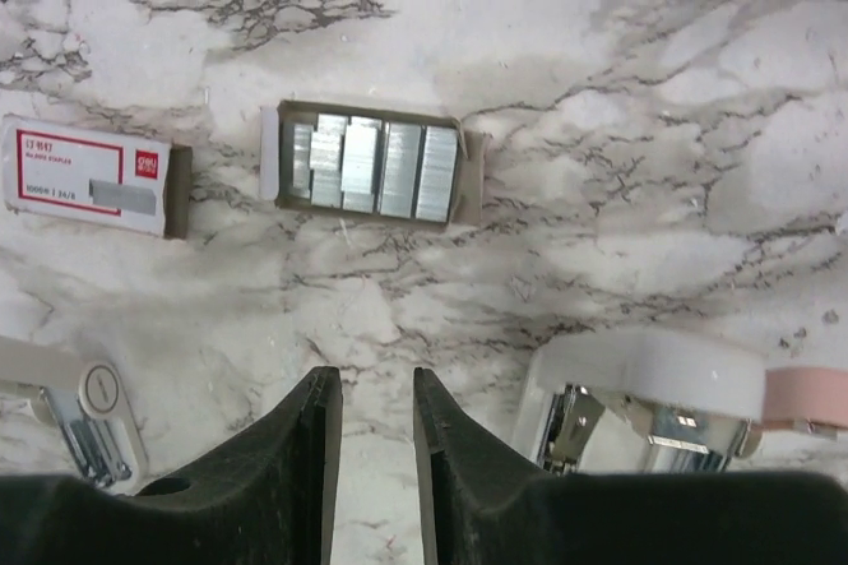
**Question:** Determine whether the red-and-white box at pixel (86, 175) is wider than 0.9 inches.
**Answer:** Yep

**Question:** Quick question, how long is the red-and-white box at pixel (86, 175)? Measure in inches. Round it. Just the number.
**Answer:** 3

**Question:** Can you tell how far the red-and-white box at pixel (86, 175) is from the camera? Measure in inches. Round it. Just the number.
**Answer:** 8

